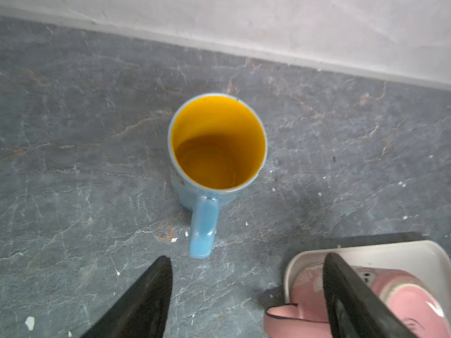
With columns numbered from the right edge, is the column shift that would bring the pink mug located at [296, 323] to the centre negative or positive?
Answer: positive
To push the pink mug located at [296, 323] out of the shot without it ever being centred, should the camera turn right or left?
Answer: left
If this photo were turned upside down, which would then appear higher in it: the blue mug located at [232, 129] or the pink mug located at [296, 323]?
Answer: the pink mug
